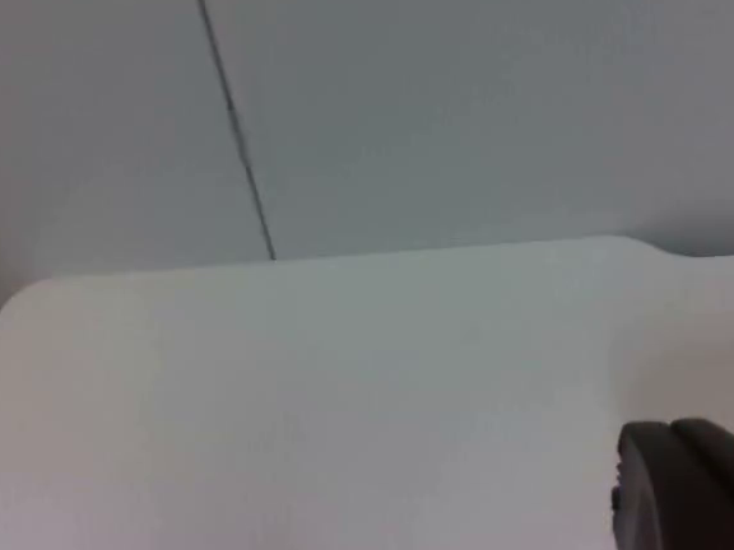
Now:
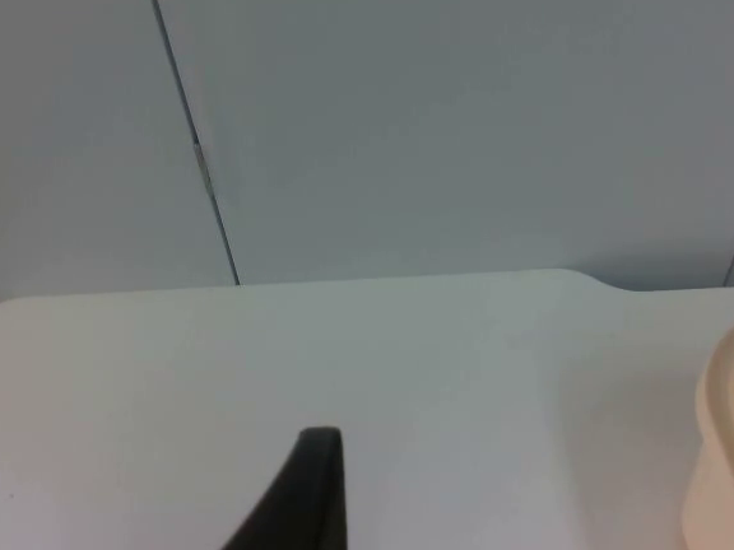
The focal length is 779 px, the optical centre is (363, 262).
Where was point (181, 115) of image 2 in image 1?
[212, 79]
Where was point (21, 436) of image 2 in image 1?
[55, 418]
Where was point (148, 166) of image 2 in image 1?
[178, 135]
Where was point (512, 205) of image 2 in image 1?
[562, 169]
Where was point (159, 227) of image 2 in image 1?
[192, 200]
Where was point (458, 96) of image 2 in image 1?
[505, 50]
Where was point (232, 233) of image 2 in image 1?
[267, 205]
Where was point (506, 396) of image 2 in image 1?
[559, 370]
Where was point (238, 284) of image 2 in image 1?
[273, 259]
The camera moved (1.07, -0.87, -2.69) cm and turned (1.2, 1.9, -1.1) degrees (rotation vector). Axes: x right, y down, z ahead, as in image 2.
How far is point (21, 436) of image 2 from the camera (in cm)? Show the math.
Same point in image 1: (55, 418)
Lens distortion: small
With the camera's turn undone = (55, 418) rotated by (-1.2, -1.9, 1.1) degrees = (20, 431)
Parallax in y = 431 - 436 = -5 px, too small to triangulate
Estimated depth ~ 55.9 cm
